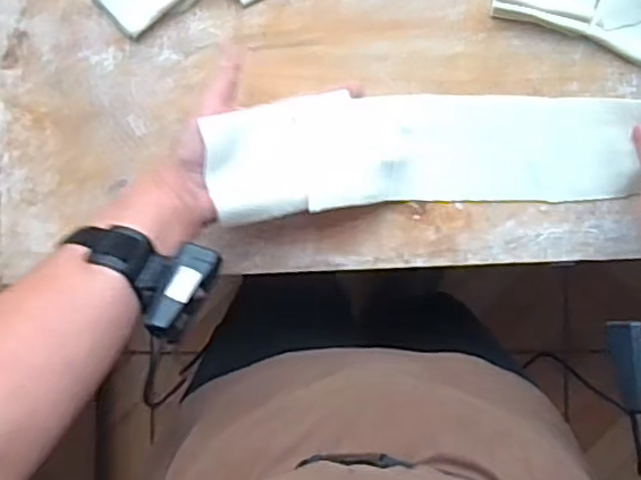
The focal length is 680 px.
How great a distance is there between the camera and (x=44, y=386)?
0.470m

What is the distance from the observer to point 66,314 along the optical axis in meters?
0.490

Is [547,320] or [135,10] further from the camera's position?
[547,320]

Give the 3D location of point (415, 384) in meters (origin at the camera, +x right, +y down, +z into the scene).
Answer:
(0.081, 0.114, 0.568)

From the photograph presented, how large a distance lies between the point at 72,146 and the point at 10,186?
70mm

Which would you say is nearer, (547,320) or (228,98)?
(228,98)

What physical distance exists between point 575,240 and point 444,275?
30.00 inches

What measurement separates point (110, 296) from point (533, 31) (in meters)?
0.437

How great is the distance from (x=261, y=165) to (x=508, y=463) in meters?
0.310

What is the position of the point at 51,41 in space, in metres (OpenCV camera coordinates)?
(-0.255, -0.196, 0.683)

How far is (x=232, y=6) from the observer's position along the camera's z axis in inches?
25.67

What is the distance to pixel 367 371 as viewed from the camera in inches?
23.79

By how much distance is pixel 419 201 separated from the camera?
66.0 centimetres

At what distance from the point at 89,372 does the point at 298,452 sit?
150 millimetres

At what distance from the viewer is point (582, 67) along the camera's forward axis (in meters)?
0.616

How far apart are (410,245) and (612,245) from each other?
0.670 ft

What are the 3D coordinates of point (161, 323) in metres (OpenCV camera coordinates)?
(-0.109, 0.056, 0.525)

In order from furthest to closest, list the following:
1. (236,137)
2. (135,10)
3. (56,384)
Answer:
(135,10) > (236,137) > (56,384)

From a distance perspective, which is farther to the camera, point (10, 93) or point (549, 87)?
point (10, 93)

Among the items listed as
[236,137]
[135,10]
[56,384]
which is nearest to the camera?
[56,384]

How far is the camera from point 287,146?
607 millimetres

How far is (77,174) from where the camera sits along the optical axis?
0.710 metres

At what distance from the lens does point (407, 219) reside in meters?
0.665
